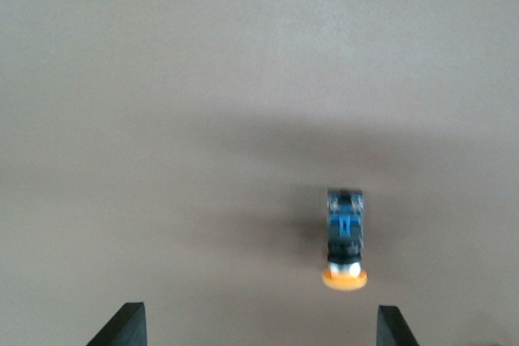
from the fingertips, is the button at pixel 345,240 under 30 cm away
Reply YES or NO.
YES
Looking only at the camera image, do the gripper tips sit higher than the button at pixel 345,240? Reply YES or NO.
NO
